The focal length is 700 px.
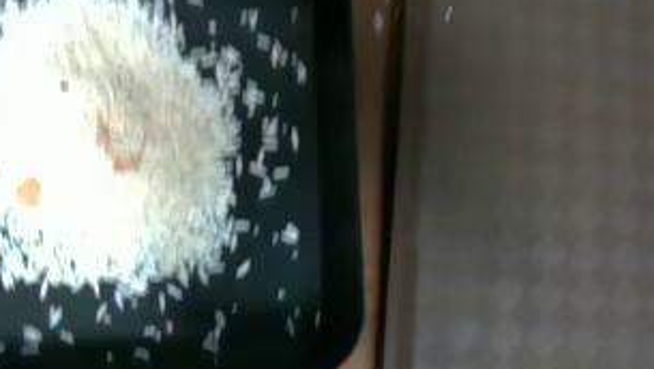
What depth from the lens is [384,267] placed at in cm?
28.5

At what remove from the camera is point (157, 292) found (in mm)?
272

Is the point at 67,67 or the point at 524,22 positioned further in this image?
the point at 524,22

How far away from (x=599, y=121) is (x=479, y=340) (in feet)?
0.37

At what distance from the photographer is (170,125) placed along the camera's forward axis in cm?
28.2

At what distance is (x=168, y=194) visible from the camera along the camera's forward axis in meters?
0.28

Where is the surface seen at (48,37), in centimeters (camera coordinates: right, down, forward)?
(-11.2, -5.9, 28.3)

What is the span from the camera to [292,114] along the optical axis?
0.29 metres

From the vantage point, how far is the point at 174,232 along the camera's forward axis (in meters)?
0.28

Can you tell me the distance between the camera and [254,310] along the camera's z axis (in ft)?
0.90

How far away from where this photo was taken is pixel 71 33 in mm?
284

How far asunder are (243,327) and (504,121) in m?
0.14

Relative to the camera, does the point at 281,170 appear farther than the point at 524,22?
No

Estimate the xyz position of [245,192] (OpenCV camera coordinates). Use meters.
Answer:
(-0.032, 0.003, 0.283)

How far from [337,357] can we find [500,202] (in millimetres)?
101

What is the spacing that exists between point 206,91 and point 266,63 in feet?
0.09

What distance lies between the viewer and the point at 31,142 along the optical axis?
0.899 feet

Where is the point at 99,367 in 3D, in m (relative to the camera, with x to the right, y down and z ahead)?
(-0.085, 0.068, 0.264)

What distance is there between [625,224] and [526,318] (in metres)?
0.06

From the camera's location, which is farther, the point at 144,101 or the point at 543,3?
the point at 543,3

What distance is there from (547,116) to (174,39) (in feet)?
0.54
